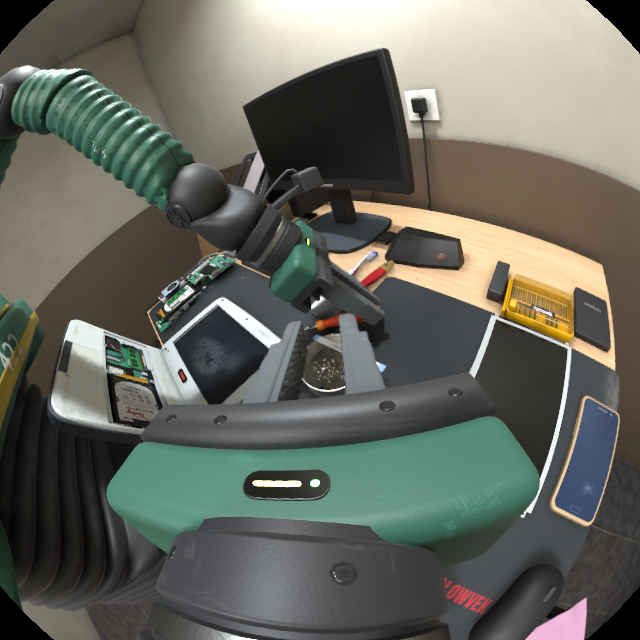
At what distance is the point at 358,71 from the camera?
0.244 metres

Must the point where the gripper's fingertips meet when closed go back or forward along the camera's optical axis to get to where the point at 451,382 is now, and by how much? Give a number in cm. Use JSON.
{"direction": "back", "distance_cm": 11.8}

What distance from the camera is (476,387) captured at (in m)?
0.062

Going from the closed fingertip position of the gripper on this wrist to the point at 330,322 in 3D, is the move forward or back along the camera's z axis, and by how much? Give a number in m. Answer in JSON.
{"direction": "forward", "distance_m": 0.167}

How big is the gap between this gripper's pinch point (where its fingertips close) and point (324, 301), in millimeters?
247

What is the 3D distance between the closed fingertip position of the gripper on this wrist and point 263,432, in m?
0.126

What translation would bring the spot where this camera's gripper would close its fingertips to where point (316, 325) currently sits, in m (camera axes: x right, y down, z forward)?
(-0.007, -0.002, 0.170)

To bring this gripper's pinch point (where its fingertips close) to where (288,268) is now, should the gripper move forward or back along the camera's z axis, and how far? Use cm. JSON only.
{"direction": "forward", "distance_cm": 4.6}

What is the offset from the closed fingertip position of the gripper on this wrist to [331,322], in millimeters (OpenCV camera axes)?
(14, -6, 167)

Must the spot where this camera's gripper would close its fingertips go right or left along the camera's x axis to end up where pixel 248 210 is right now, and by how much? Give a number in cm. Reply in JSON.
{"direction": "left", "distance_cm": 7.1}

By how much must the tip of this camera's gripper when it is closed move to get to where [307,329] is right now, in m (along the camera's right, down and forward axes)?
(-0.020, 0.004, 0.177)

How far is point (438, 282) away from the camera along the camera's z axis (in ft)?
1.316

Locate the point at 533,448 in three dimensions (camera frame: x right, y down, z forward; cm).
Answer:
(23.2, 14.0, 17.7)

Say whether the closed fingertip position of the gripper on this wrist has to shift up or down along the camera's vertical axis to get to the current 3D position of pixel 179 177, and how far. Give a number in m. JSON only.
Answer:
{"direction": "up", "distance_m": 0.143}

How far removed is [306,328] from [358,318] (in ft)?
0.250

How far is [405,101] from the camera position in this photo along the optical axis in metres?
0.435

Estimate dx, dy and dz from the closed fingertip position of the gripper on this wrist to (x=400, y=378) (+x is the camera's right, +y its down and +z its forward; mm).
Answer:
(99, 64, 113)

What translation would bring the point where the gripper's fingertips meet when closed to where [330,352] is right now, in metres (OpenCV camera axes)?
(0.013, 0.037, 0.170)
